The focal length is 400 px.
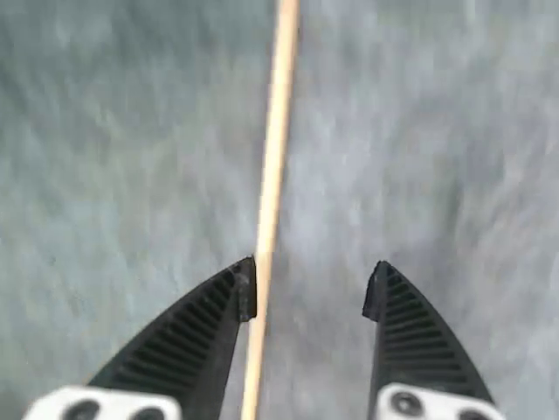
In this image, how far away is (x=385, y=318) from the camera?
0.10 meters

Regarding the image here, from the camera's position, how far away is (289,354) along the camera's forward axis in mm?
167

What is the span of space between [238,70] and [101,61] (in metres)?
0.04

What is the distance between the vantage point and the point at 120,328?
0.501ft

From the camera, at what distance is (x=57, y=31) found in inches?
4.79

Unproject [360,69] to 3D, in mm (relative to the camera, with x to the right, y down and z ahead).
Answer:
(29, -47, 136)

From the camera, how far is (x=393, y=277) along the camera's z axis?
4.65 inches

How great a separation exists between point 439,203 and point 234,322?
0.09 meters

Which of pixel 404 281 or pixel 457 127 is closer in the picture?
pixel 404 281

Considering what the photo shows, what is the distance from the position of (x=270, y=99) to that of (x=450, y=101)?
6.5 cm

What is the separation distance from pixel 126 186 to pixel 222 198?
3.3cm

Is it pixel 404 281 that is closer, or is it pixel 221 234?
pixel 404 281

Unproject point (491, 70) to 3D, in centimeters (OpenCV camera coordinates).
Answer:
(7.6, -4.9, 14.1)

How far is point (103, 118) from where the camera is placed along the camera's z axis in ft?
0.43

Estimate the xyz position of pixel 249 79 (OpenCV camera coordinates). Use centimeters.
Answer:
(-0.9, -4.3, 13.2)

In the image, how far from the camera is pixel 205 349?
9.5 cm

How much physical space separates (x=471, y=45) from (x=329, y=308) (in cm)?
11.0

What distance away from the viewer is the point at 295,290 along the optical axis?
0.16 m

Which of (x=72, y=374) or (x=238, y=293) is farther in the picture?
(x=72, y=374)

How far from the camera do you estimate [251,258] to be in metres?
0.14

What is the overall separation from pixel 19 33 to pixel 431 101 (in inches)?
5.35
